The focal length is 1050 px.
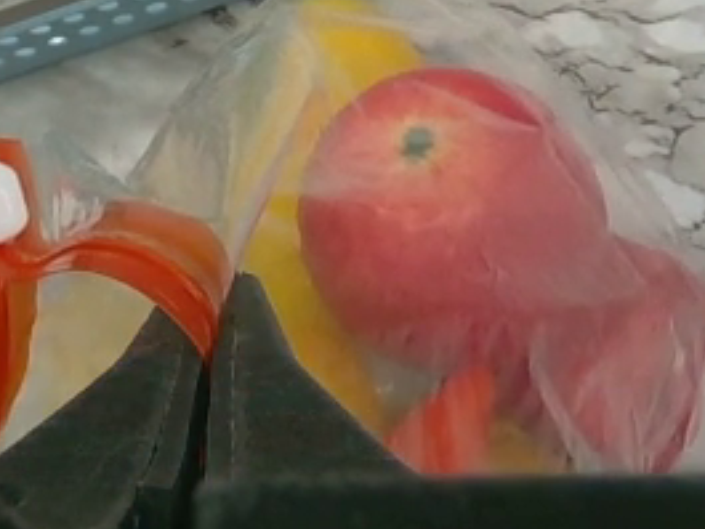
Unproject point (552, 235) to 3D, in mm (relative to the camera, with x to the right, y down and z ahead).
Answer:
(47, -7, 255)

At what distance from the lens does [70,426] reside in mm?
91

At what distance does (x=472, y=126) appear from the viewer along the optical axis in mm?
262

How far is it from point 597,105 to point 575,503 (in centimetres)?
37.0

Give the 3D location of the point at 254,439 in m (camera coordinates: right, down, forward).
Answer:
(-0.008, 0.014, 0.088)

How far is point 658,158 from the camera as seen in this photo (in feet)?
1.255

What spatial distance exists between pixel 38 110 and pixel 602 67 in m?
0.231

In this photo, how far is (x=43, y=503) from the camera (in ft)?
0.239

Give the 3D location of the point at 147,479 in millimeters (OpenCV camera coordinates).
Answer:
(-15, 16, 79)

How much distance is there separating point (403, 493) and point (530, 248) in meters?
0.225

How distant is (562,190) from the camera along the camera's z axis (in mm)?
254

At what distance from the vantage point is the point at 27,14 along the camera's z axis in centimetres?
36.0

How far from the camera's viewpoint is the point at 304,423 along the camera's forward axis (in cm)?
9.3

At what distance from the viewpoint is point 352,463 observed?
0.084 metres

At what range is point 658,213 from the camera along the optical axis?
373 mm
